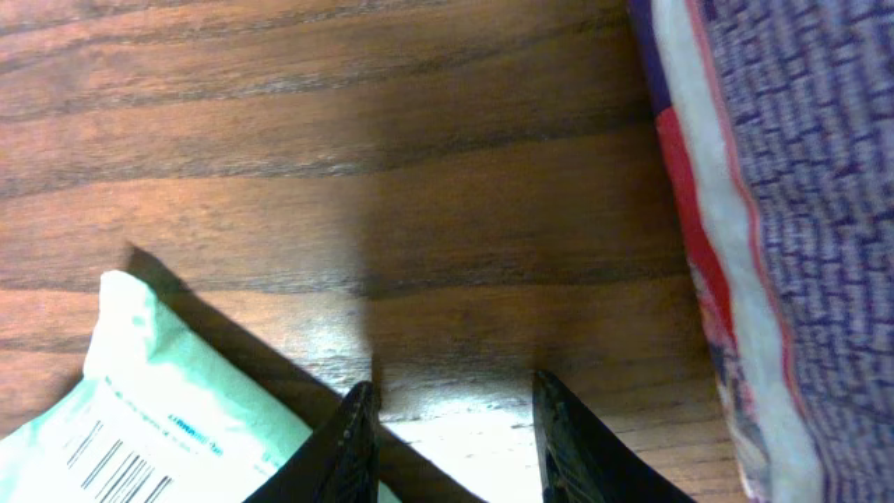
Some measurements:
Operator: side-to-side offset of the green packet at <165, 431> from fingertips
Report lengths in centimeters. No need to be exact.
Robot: Something like 6 cm to the left.
